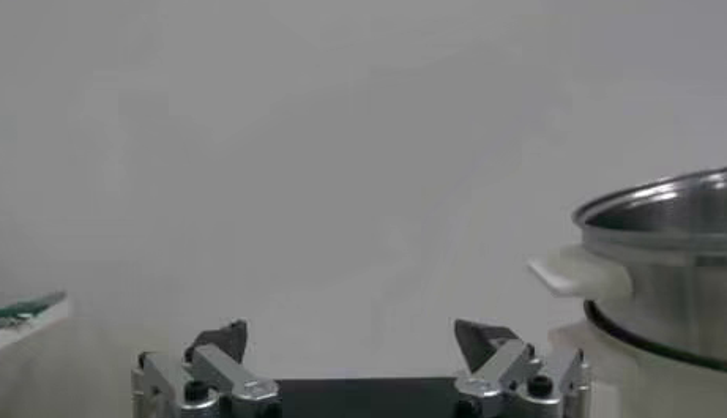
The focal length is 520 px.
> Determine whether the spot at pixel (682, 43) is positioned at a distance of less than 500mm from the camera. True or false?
false
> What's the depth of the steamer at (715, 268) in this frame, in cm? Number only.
27.1
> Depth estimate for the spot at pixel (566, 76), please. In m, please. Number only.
0.639
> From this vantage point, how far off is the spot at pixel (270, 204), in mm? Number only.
672
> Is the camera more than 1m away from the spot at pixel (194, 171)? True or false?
false
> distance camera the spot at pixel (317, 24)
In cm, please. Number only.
64.8
